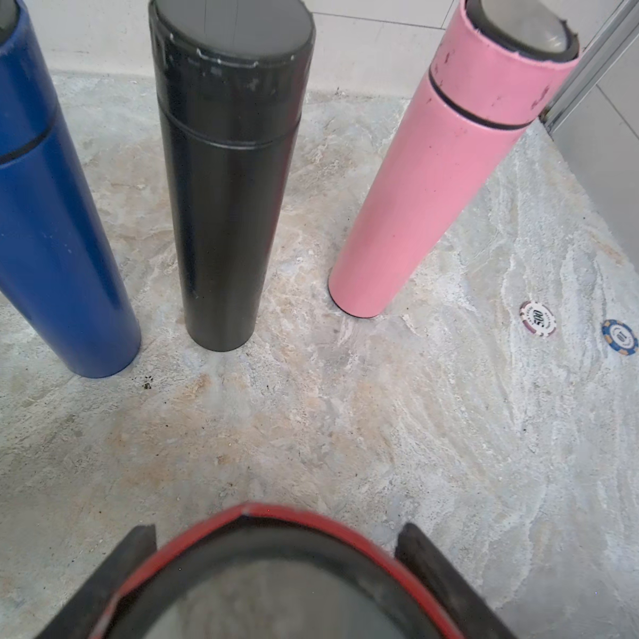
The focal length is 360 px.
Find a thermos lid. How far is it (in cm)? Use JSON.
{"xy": [234, 49], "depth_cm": 12.0}
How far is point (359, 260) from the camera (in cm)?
29.7
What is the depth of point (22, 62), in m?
0.116
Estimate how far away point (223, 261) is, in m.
0.209
